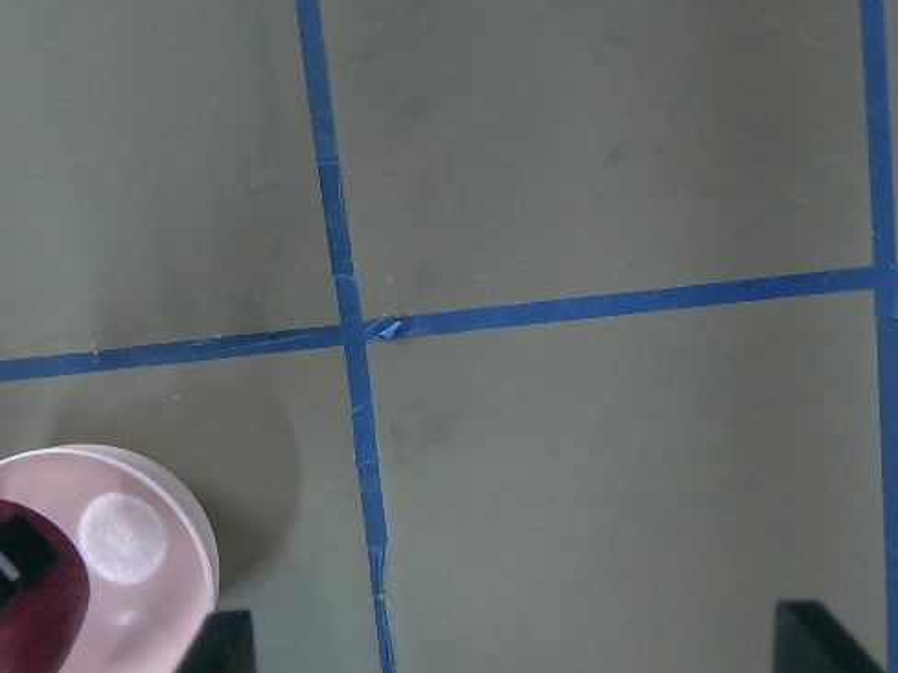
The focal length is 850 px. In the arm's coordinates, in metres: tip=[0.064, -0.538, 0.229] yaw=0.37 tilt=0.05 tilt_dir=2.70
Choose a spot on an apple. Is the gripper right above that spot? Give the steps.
Apple: at (2, 666)
Spot straight below the gripper: (492, 411)
Offset right in the image ~ -0.158 m
Offset up in the image ~ -0.057 m
Image right, in the arm's axes = (cos(yaw), sin(yaw)) = (cos(0.37), sin(0.37)) = (0.932, 0.362)
Image up, in the arm's axes = (-sin(yaw), cos(yaw)) = (-0.362, 0.932)
Move = offset right * image right + offset up * image up = -0.158 * (0.932, 0.362) + (-0.057) * (-0.362, 0.932) = (-0.127, -0.110) m
Target = tip + move = (0.064, -0.538) + (-0.127, -0.110) = (-0.063, -0.648) m
Distance to move = sqrt((-0.127)**2 + (-0.110)**2) = 0.168 m
Lined up (within 0.02 m)? 0.168 >= 0.02, so no
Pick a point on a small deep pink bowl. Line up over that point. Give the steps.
Small deep pink bowl: at (140, 532)
Spot straight below the gripper: (492, 411)
Offset right in the image ~ -0.165 m
Offset up in the image ~ -0.055 m
Image right, in the arm's axes = (cos(yaw), sin(yaw)) = (cos(0.37), sin(0.37)) = (0.932, 0.362)
Image up, in the arm's axes = (-sin(yaw), cos(yaw)) = (-0.362, 0.932)
Move = offset right * image right + offset up * image up = -0.165 * (0.932, 0.362) + (-0.055) * (-0.362, 0.932) = (-0.134, -0.111) m
Target = tip + move = (0.064, -0.538) + (-0.134, -0.111) = (-0.070, -0.649) m
Distance to move = sqrt((-0.134)**2 + (-0.111)**2) = 0.174 m
Lined up to begin with (within 0.02 m)? 0.174 >= 0.02, so no
